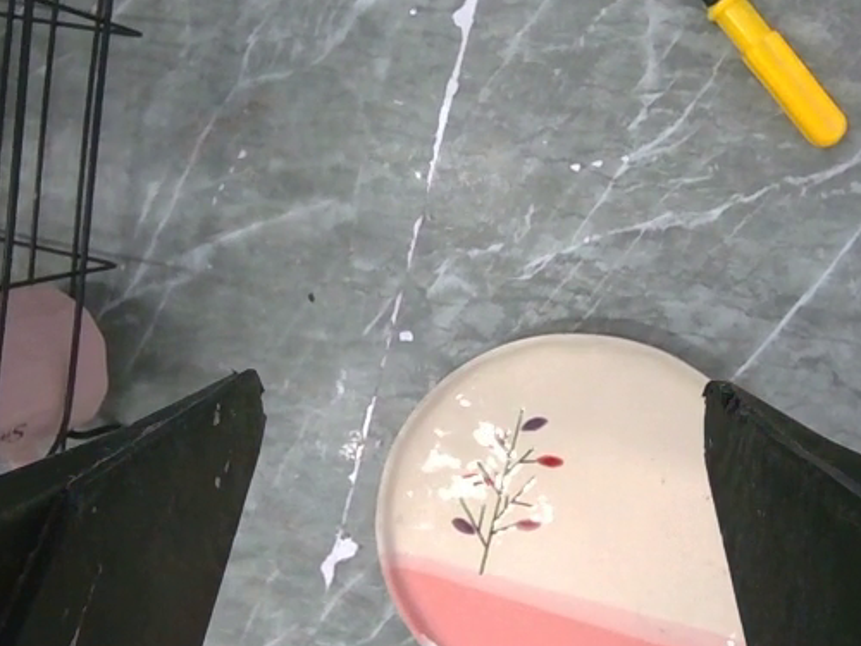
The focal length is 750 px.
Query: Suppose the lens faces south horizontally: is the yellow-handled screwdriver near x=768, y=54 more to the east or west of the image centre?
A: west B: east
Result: A
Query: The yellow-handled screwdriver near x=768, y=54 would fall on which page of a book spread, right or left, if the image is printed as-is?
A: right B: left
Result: A
